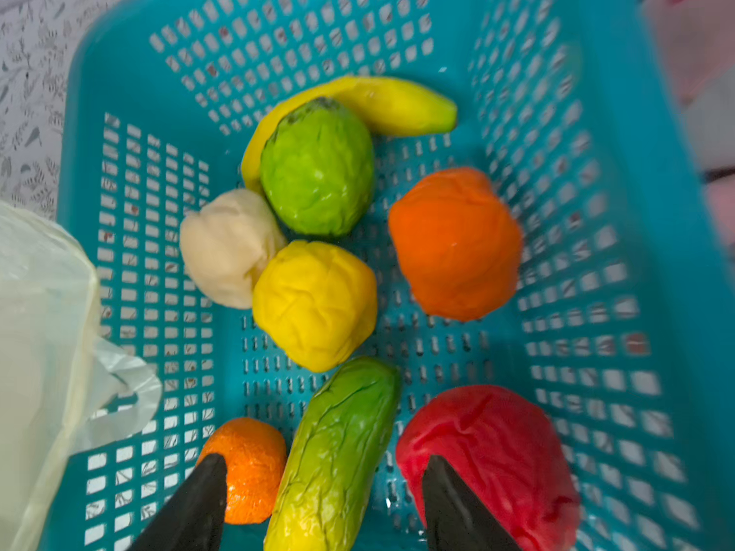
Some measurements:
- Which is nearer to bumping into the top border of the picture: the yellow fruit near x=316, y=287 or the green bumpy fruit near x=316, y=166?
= the green bumpy fruit
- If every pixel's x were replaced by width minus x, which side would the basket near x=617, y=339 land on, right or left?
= left
